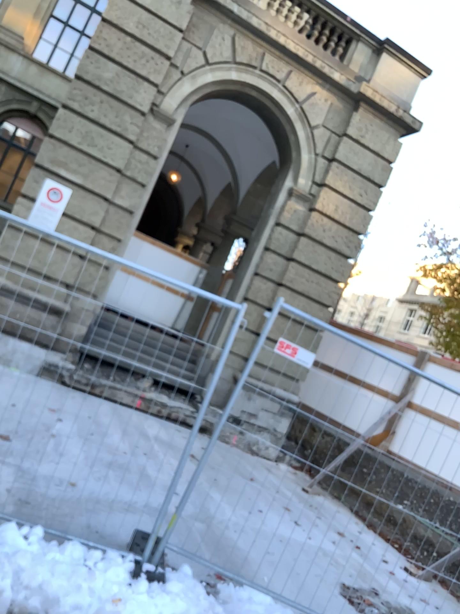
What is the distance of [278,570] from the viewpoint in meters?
4.17

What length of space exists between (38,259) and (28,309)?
0.33 meters

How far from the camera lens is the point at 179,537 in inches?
165

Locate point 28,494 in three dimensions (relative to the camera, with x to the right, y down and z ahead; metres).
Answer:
(-1.56, 1.50, 4.01)

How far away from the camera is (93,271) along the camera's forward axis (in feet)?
11.0

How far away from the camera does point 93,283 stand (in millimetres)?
3352

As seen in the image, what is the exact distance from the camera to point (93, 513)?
4.14 metres

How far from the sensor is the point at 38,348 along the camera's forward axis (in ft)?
11.0

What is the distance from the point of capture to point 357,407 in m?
3.55

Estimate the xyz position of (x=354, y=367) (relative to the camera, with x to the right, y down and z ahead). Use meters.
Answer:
(0.86, 0.46, 3.56)

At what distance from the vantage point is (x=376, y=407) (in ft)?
11.6

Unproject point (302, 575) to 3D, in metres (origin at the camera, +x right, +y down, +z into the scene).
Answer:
(0.56, 2.13, 3.99)

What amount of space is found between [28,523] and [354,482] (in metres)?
2.37

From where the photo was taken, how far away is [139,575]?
129 inches
